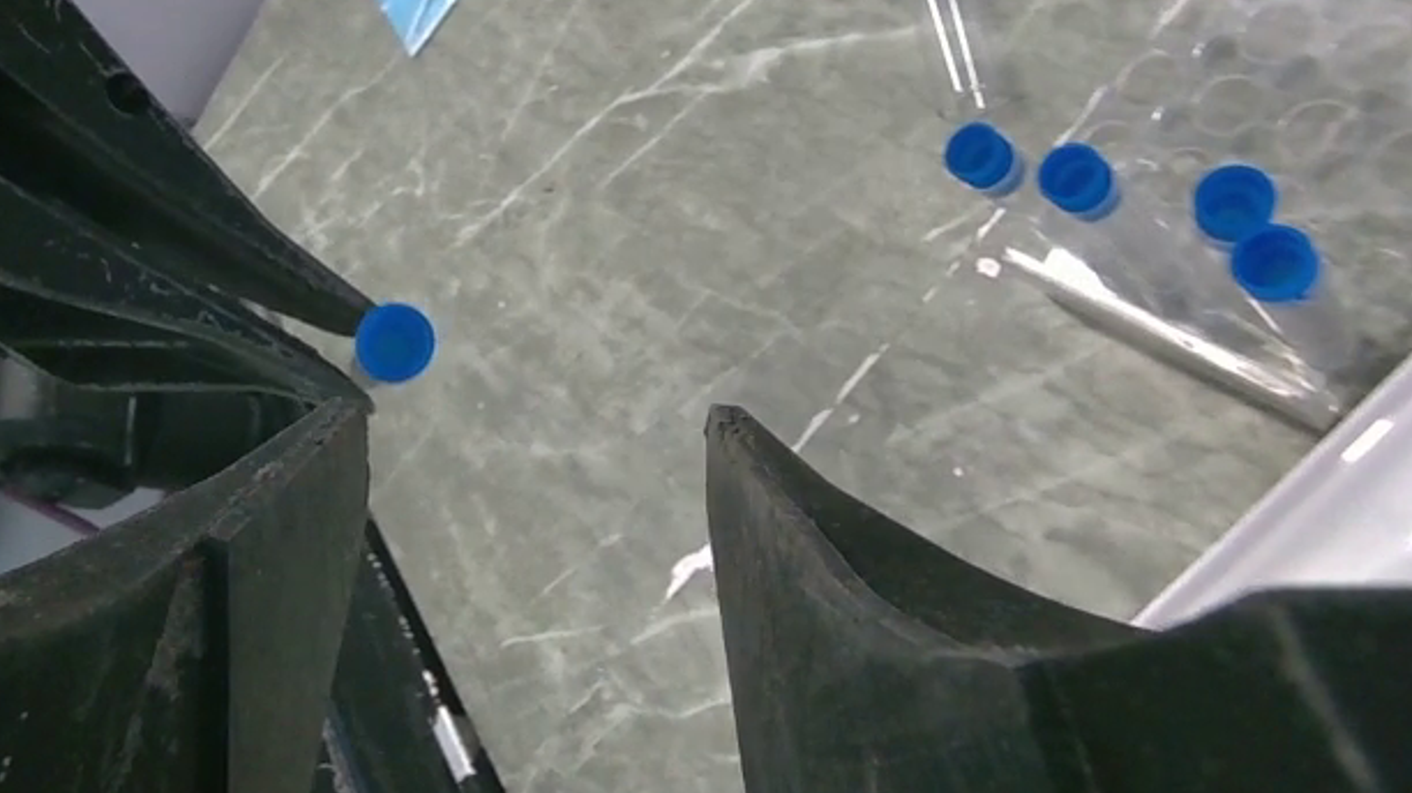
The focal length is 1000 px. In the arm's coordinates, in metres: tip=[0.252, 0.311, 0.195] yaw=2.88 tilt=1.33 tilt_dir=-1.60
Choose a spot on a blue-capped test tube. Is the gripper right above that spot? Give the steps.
Blue-capped test tube: pixel (393, 346)
Where the gripper would land: (1005, 540)
Gap right in the picture ≈ -0.024 m
Gap up in the picture ≈ 0.015 m
Picture right, in the arm's axes = (cos(yaw), sin(yaw)) = (cos(2.88), sin(2.88)) = (-0.966, 0.259)
Picture up, in the arm's axes = (-sin(yaw), cos(yaw)) = (-0.259, -0.966)
Move = gap right × picture right + gap up × picture up = -0.024 × (-0.966, 0.259) + 0.015 × (-0.259, -0.966) = (0.019, -0.021) m
Goal = tip + move = (0.252, 0.311) + (0.019, -0.021) = (0.271, 0.290) m
Distance to move = √(0.019² + (-0.021)²) = 0.028 m
Lined up (within 0.02 m)? 0.028 ≥ 0.02, so no
